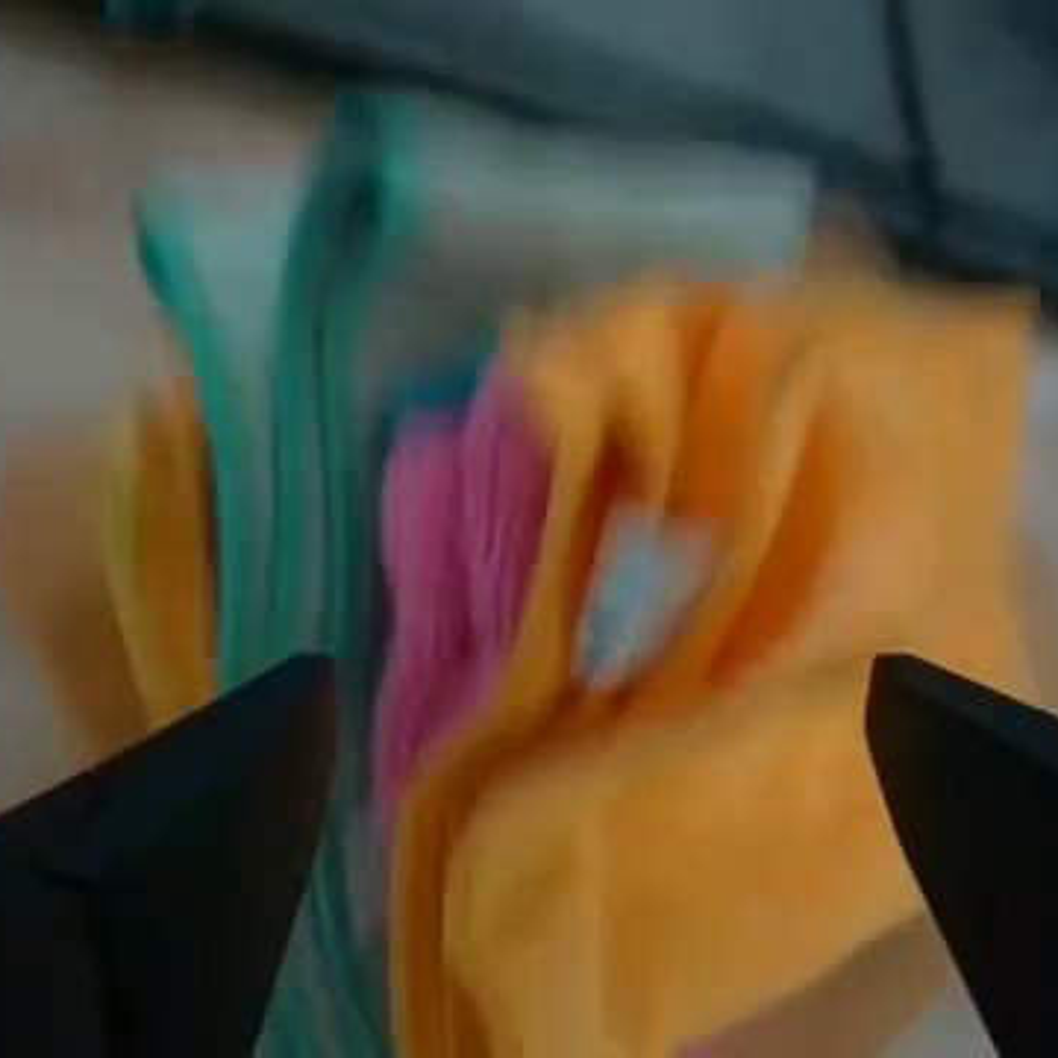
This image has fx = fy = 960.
Please work out how wide the white tag at pixel (656,553) is. A rough figure will do. Tell me briefly.
The true width of the white tag at pixel (656,553) is 19 mm.

Give me a length estimate for the white tag at pixel (656,553). A rough figure will do. Tell me briefly.
The estimate for the length of the white tag at pixel (656,553) is 33 mm.

